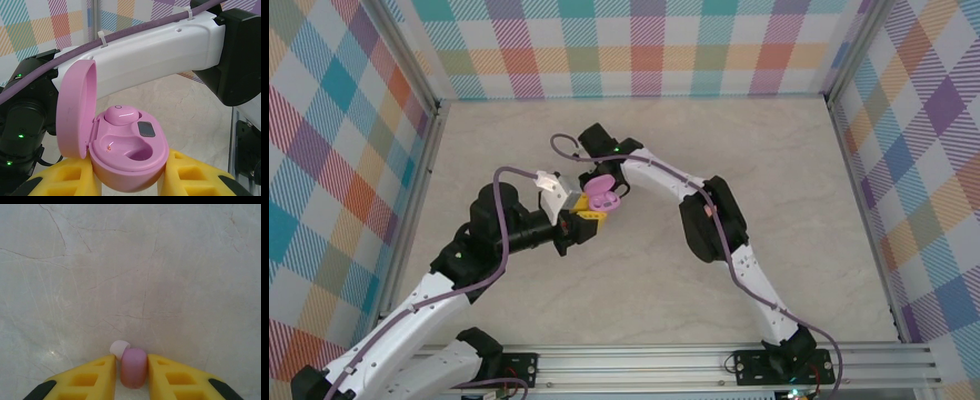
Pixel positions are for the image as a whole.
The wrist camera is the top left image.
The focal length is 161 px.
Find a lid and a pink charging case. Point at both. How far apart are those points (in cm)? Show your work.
Lid: pixel (75, 110), depth ≈ 6.4 cm
Pink charging case: pixel (122, 171), depth ≈ 6.6 cm
Gap across the image ≈ 3.1 cm
Depth gap = 6.6 − 6.4 = 0.2 cm
Total distance = √(gap across the image² + depth gap²) = √(3.1² + 0.2²) = 3.1 cm
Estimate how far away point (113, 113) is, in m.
0.095
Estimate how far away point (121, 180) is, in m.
0.067
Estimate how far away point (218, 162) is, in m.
0.403
